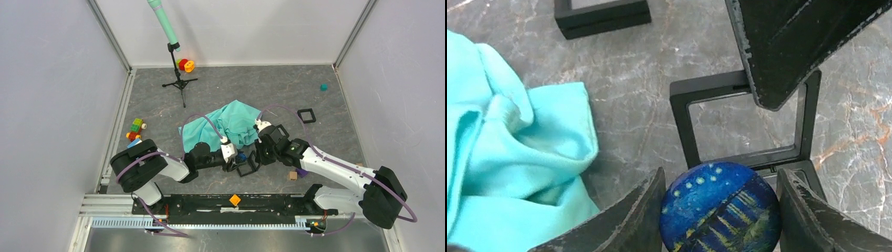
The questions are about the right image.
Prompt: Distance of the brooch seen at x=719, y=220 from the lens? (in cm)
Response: 12.6 cm, roughly.

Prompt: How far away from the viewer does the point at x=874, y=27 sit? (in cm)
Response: The depth is 26.5 cm.

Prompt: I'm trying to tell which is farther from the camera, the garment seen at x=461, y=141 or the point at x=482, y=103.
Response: The point at x=482, y=103 is further away.

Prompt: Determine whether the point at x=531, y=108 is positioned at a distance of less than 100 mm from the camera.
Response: No.

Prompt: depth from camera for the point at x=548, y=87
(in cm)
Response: The camera is 26.6 cm from the point at x=548, y=87.

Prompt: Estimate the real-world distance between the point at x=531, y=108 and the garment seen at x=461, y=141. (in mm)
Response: Straight line: 67 mm.

